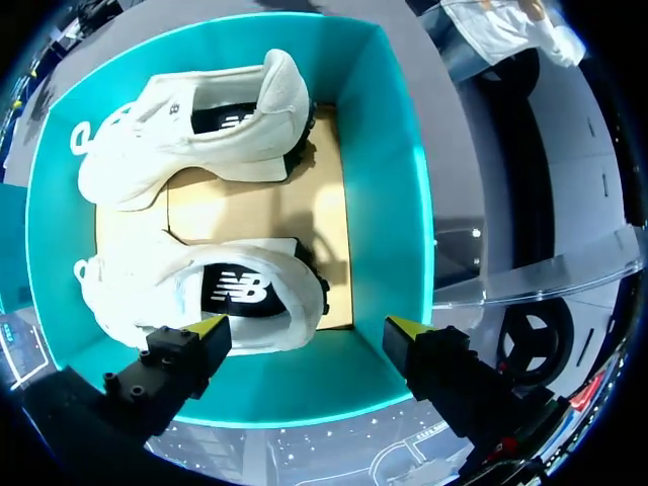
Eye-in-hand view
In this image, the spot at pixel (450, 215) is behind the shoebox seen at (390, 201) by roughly 0.137 m.
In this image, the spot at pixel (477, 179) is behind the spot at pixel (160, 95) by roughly 0.187 m.
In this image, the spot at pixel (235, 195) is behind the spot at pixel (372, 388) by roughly 0.091 m.
